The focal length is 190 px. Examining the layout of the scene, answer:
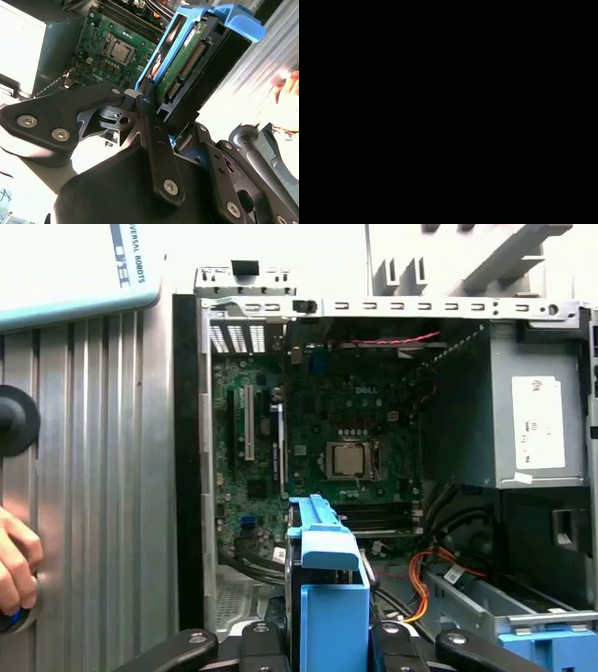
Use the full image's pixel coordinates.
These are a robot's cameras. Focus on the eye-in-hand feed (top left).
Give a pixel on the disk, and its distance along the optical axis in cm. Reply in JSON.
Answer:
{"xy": [184, 61], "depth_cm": 11.3}

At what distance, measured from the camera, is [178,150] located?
0.414 feet

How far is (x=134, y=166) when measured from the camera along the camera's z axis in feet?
0.25

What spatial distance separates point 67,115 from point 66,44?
33.5 centimetres

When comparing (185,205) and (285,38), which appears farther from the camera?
(285,38)

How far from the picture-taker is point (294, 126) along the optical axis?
44.3cm

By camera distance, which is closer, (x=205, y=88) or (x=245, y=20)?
(x=245, y=20)

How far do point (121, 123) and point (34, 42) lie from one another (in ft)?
0.81

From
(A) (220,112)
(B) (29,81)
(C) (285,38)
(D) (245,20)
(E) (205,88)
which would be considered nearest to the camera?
(D) (245,20)

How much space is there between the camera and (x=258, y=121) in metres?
0.50

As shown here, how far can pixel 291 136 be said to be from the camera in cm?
46.8

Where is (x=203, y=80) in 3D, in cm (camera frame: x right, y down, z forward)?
(3.2, -1.8, 10.9)

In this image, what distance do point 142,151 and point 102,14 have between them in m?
0.37

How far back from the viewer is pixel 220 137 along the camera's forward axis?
53.1 cm

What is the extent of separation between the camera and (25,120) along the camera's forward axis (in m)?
0.07

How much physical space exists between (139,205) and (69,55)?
1.351ft

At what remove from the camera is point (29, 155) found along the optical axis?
0.07 metres

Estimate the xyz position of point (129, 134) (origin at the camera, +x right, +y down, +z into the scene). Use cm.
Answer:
(-1.1, 1.3, 10.6)
